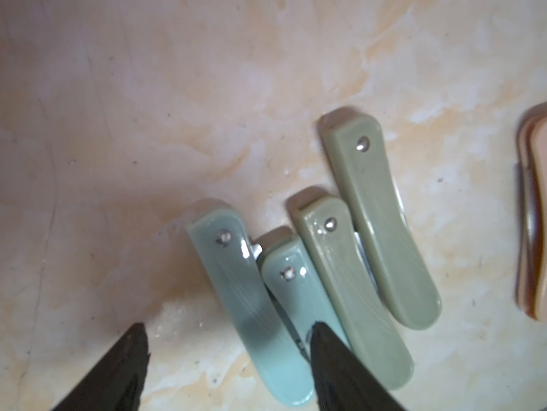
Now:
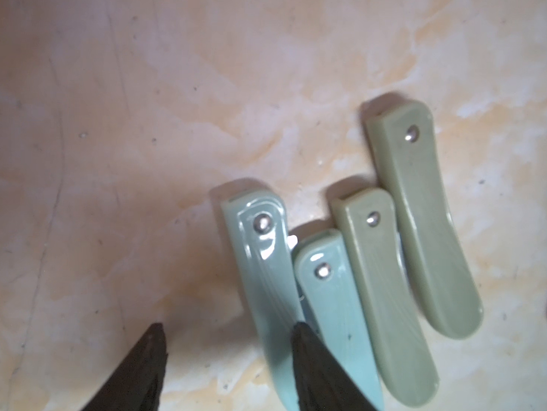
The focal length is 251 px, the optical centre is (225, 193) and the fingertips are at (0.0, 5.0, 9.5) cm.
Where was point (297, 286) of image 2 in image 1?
[265, 288]
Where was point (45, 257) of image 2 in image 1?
[44, 272]
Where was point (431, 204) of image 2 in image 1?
[385, 207]
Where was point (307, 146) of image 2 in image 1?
[273, 158]
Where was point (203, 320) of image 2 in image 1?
[190, 320]
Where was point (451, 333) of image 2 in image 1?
[411, 324]
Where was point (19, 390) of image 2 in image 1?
[27, 393]
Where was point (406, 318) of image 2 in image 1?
[374, 310]
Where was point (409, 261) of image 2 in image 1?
[370, 259]
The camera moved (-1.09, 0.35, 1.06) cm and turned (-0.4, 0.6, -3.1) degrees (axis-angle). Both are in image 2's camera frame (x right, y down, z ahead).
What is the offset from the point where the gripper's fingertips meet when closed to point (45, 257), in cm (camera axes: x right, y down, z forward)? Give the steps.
In image 1: (44, 272)
Lens distortion: small
Without the rotation = (44, 272) rotated by (0.4, -0.6, 3.1) degrees = (36, 261)
Parallax in x = 36 - 45 = -9 px, too small to triangulate
Depth by eye ≈ 8.9 cm
Right of the camera ≈ -6.4 cm
Down from the camera ≈ 2.1 cm
From the fingertips = (right, down, depth) - fingertips = (-6.4, 2.1, 8.9) - (0.0, 5.0, 9.5) = (-6.4, -2.9, -0.6) cm
Between the fingers? no
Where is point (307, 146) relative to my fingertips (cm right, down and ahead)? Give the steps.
In image 1: (273, 158)
Lens distortion: small
Without the rotation = (273, 158) rotated by (0.4, -0.6, 3.1) degrees = (272, 159)
Parallax in x = 272 - 307 = -35 px
Pixels from centre = 272 - 225 = 47 px
Depth = (focal length × move right - pixels from centre × move ahead) / parallax = (251 × (-1.09) - 47 × 1.06) / (-35) = (-273.59 - 49.82) / (-35) = -323.41 / (-35) = 9.2 cm
Right of the camera = (x - centre x) × depth / focal length = (307 - 225) × 9.2 / 251 = 3.0 cm
Down from the camera = (y - centre y) × depth / focal length = (146 - 193) × 9.2 / 251 = -1.7 cm
From the fingertips = (right, down, depth) - fingertips = (3.0, -1.7, 9.2) - (0.0, 5.0, 9.5) = (3.0, -6.7, -0.3) cm
Between the fingers? no
